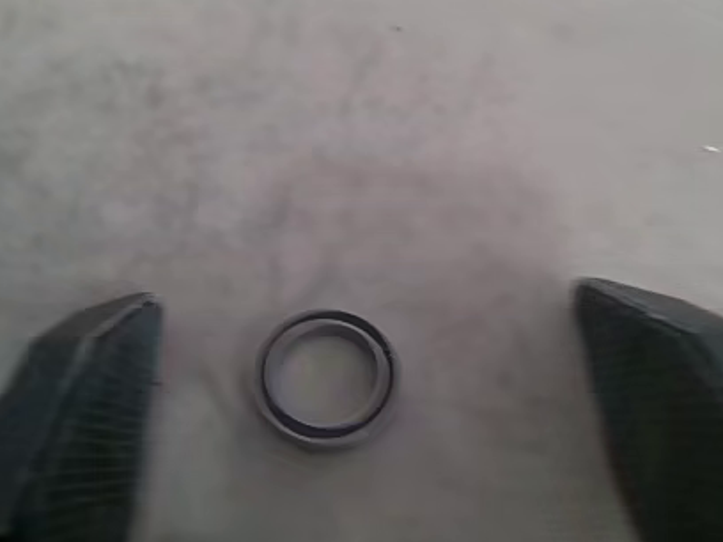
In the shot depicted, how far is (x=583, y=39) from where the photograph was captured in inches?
5.75

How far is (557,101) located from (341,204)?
1.91 inches

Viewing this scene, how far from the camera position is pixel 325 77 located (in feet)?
0.453

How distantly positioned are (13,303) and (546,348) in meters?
0.084

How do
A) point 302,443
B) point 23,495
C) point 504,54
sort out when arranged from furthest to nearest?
point 504,54
point 302,443
point 23,495

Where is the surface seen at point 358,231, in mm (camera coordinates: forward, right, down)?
(119, -1, -7)

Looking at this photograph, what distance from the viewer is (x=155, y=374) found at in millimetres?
98

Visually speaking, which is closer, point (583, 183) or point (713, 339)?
point (713, 339)

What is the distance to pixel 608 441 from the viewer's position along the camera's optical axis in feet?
0.297

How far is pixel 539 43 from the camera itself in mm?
145

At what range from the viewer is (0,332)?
10.5 centimetres

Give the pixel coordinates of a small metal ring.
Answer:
(325, 379)

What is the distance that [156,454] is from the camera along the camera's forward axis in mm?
96

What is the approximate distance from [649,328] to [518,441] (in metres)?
0.027

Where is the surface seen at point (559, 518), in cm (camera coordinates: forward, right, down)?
(9.4, 2.6, 3.2)

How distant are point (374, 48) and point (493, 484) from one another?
0.089 metres

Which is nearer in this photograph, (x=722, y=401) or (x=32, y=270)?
(x=722, y=401)

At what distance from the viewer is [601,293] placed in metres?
0.095
